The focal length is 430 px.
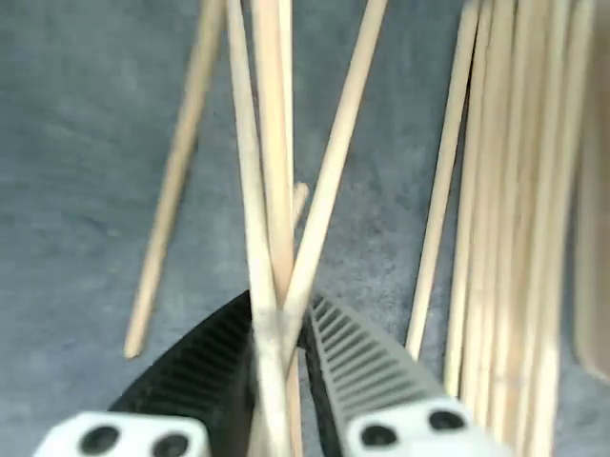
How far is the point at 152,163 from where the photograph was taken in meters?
0.176

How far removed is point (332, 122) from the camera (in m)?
0.165

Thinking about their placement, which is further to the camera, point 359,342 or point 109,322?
point 109,322

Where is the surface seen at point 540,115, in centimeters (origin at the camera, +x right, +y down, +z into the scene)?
(8.5, -4.1, 15.7)

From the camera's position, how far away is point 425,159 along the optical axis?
0.164m

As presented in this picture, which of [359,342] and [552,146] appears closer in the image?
[359,342]

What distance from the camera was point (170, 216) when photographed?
0.179 m

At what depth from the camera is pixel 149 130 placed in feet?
0.567

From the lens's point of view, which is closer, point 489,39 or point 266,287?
point 266,287

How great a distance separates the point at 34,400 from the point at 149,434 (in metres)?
0.173

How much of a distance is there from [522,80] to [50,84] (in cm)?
18.1

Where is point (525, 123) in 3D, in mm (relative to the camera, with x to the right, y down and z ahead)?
(81, -38, 158)

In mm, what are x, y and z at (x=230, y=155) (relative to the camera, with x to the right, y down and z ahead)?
(-30, -29, 172)

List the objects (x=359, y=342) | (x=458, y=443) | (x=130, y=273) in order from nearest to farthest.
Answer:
1. (x=458, y=443)
2. (x=359, y=342)
3. (x=130, y=273)

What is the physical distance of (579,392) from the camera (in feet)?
0.580

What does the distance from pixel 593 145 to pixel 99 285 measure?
20.2cm

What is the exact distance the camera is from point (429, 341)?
179 mm

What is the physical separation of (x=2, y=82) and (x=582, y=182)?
9.04 inches

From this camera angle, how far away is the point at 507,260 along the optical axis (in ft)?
0.550

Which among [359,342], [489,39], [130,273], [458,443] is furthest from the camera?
[130,273]

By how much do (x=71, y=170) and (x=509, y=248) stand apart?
0.589 feet

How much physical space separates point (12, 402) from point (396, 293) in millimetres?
189

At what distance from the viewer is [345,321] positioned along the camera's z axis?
0.364 feet
